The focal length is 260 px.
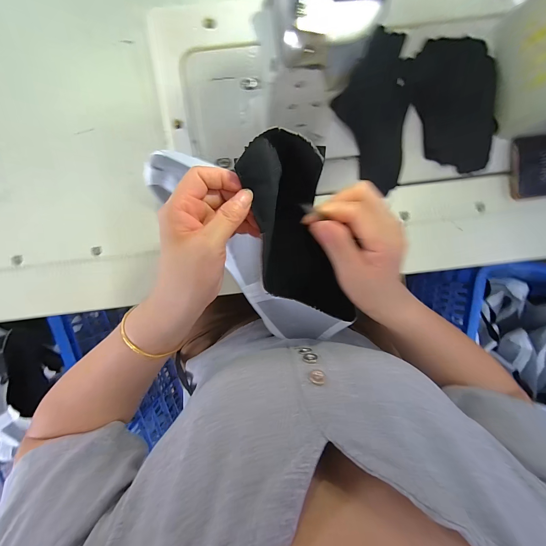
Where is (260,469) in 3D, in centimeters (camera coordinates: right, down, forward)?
(-0.7, 11.7, 15.8)

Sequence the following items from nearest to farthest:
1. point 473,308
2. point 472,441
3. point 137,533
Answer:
point 137,533 < point 472,441 < point 473,308

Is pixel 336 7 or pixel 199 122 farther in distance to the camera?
pixel 199 122

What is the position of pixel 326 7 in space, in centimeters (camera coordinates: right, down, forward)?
(3.1, -15.3, 15.2)

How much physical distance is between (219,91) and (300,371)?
324 mm

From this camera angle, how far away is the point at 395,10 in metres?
0.315

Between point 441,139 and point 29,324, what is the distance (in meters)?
0.736

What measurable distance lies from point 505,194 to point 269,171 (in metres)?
0.335

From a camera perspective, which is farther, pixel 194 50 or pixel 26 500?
pixel 194 50

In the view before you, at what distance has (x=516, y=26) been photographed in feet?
0.935

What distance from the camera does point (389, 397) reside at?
0.192 metres

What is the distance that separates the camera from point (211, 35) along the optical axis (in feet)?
1.014

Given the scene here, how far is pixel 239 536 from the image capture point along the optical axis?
13.8cm

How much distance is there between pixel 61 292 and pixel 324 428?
0.421 metres

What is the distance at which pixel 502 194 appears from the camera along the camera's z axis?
0.346 meters

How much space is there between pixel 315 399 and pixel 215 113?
0.325 metres

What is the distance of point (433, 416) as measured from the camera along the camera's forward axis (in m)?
0.188

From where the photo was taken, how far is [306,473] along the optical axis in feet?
0.487

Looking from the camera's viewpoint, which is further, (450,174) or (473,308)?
(473,308)

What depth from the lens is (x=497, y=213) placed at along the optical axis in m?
0.354

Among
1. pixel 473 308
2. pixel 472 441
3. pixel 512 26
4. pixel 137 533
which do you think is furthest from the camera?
pixel 473 308

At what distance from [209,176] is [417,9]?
1.105 ft

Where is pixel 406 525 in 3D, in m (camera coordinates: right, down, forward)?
(0.074, 0.140, 0.146)
